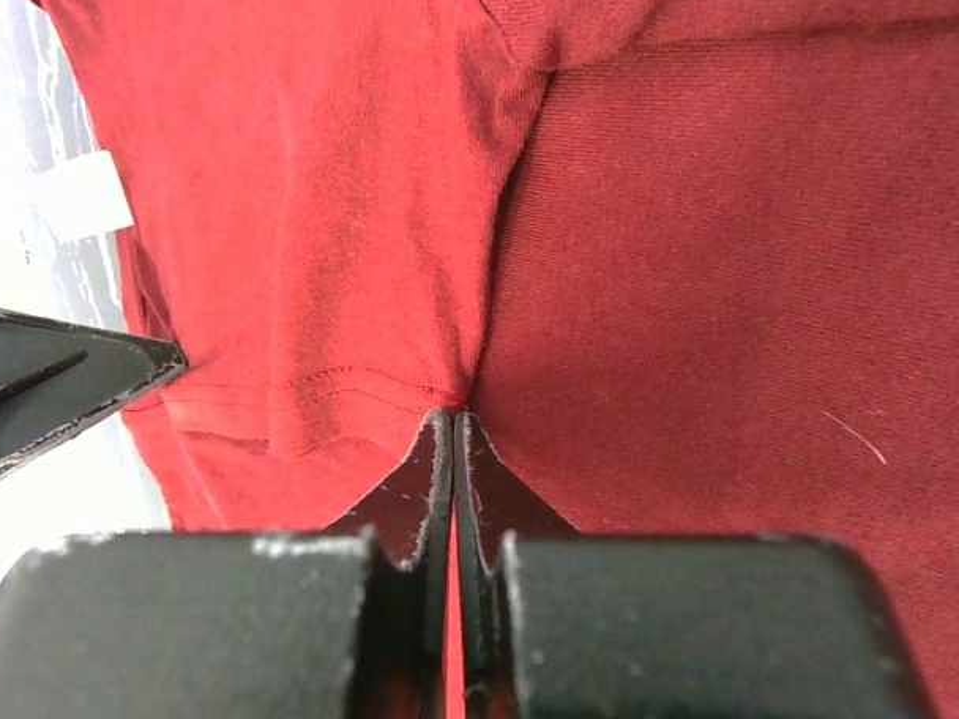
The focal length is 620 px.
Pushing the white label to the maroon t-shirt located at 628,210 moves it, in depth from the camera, closer
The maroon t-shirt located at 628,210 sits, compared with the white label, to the right in the photo.
